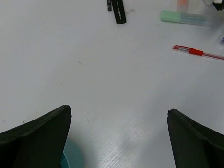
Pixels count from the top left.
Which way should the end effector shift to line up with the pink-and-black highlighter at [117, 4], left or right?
Left
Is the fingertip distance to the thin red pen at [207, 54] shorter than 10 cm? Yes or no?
No
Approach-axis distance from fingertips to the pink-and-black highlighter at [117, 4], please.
About 365 mm
